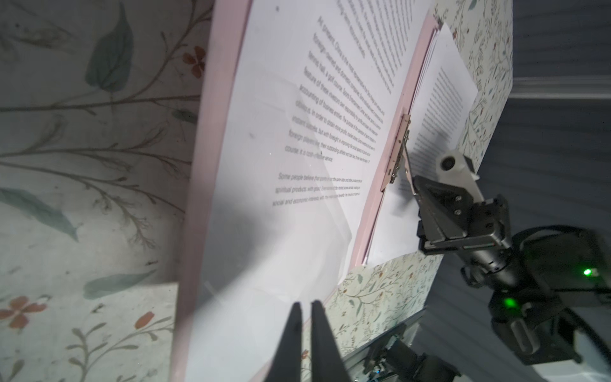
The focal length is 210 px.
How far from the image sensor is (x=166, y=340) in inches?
5.96

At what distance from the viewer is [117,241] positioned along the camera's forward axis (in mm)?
115

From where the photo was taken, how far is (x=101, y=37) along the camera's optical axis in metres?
0.091

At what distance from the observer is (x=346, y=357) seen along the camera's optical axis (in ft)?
1.277

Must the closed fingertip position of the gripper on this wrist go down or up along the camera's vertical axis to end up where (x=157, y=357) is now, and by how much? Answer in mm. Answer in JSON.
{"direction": "down", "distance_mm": 58}

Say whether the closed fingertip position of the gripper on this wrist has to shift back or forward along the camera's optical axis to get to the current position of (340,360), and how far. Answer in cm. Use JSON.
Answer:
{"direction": "back", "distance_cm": 3.0}

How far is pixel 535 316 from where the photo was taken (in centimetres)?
25.8

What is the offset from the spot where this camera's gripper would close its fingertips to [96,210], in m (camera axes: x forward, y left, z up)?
(0.012, 0.103, 0.042)

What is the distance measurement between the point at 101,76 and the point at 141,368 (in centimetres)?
16.9

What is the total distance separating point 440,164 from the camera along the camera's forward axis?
1.048 ft

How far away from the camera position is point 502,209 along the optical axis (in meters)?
0.243

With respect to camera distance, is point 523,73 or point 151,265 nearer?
point 151,265

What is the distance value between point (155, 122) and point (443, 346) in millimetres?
946

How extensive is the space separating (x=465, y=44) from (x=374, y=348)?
565 millimetres

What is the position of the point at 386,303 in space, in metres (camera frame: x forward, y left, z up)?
(0.451, -0.170, -0.220)

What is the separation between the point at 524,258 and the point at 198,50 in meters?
0.387

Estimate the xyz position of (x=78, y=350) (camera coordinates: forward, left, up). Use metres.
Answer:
(0.119, 0.126, -0.083)

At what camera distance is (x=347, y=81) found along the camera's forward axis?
14.2cm

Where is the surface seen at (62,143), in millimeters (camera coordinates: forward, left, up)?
(93, 105, 19)

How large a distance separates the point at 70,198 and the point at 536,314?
1.445 ft

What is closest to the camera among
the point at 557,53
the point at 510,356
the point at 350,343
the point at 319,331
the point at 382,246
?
the point at 319,331

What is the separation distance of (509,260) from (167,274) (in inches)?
14.66

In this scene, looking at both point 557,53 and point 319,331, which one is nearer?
point 319,331

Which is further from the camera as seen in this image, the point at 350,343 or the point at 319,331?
the point at 350,343

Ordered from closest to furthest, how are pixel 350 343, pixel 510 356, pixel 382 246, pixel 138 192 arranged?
pixel 138 192 → pixel 382 246 → pixel 350 343 → pixel 510 356

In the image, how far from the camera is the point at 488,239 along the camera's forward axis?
229 mm

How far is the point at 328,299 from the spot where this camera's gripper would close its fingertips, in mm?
202
